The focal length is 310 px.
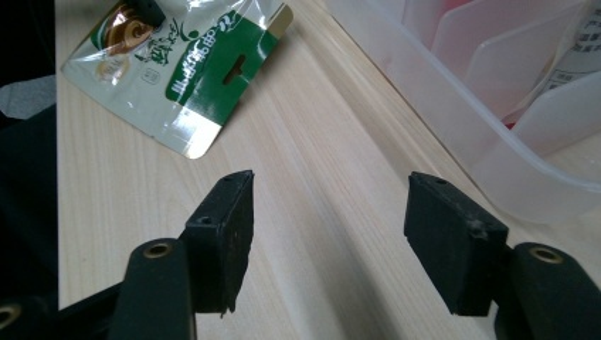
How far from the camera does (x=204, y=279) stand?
0.229 feet

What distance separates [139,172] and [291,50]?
5.30 inches

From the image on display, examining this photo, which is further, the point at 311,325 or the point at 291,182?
the point at 291,182

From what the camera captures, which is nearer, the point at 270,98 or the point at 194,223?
the point at 194,223

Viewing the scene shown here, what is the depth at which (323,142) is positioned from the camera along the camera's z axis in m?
0.18

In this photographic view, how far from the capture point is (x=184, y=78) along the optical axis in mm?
212

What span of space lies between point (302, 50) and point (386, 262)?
0.16m

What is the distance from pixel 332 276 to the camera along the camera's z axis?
0.465ft

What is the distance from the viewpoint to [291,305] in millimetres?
138

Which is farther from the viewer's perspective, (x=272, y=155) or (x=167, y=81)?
(x=167, y=81)

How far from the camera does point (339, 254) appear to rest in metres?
0.15

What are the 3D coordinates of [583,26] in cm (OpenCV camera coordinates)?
(9.3, -4.7, 10.1)

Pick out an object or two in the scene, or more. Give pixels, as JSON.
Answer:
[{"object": "clear tray", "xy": [454, 133]}]

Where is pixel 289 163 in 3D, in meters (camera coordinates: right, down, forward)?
(-0.006, -0.004, 0.177)

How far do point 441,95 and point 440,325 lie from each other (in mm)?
97

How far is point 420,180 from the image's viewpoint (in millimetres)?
94

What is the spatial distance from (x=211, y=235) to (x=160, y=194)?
12.9 cm

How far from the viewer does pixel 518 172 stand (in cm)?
11.1
